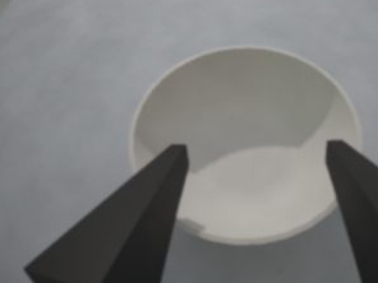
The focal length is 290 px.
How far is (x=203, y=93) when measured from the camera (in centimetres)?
21.2

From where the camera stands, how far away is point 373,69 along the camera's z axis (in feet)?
0.709

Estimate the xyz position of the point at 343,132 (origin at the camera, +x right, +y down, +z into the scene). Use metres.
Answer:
(0.094, -0.003, 0.161)

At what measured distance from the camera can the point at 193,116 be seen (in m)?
0.210

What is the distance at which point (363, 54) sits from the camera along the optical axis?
227 millimetres

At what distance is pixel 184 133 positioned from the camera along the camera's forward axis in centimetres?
20.6

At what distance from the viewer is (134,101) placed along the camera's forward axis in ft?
0.792

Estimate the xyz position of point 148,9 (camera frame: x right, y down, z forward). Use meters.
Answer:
(-0.052, -0.149, 0.314)

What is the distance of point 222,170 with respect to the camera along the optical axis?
0.192 meters

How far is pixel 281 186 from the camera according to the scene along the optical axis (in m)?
0.178

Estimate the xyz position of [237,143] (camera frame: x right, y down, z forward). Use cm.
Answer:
(3.3, 0.1, 20.0)

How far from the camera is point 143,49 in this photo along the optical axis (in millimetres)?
276
